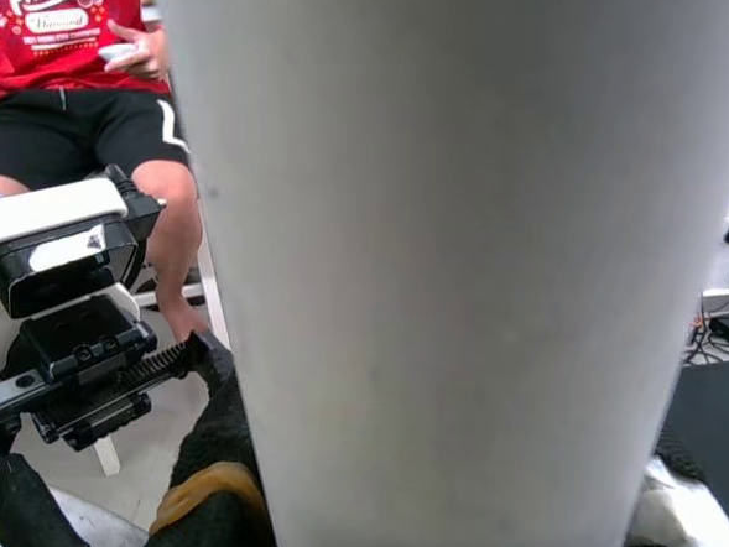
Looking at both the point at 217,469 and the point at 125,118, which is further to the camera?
the point at 125,118

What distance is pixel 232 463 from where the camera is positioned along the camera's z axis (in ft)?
0.212

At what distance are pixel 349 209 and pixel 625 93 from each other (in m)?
0.025

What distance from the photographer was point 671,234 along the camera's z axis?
0.153 feet

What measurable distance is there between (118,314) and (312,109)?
164 millimetres

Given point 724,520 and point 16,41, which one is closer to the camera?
point 724,520

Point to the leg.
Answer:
[178, 233]

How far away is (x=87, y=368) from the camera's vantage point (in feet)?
0.568

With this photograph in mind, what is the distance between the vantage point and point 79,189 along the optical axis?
0.527ft

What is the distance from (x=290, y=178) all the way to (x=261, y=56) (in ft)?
0.035

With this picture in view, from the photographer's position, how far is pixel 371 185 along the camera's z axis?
0.044 meters

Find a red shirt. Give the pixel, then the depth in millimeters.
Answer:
(57,48), 948 millimeters

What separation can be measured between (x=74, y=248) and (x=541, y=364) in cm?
14.9

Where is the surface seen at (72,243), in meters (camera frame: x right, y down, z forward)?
(-0.089, -0.009, 0.153)

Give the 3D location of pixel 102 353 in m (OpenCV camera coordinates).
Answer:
(-0.092, 0.028, 0.174)

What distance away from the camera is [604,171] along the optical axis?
4.3cm

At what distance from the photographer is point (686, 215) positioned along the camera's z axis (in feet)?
0.152

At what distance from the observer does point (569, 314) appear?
47mm

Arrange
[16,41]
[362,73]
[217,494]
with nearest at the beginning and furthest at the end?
[362,73] → [217,494] → [16,41]
